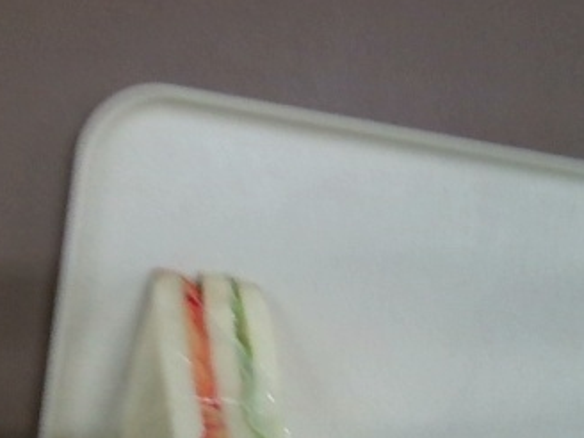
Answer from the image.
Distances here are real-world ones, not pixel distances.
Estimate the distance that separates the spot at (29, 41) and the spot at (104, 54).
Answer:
30 mm
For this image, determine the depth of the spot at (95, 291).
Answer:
280 mm
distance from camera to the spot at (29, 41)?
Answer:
275 mm
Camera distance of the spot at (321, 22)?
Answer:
310 mm
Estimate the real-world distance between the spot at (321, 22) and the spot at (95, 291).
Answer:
152 mm
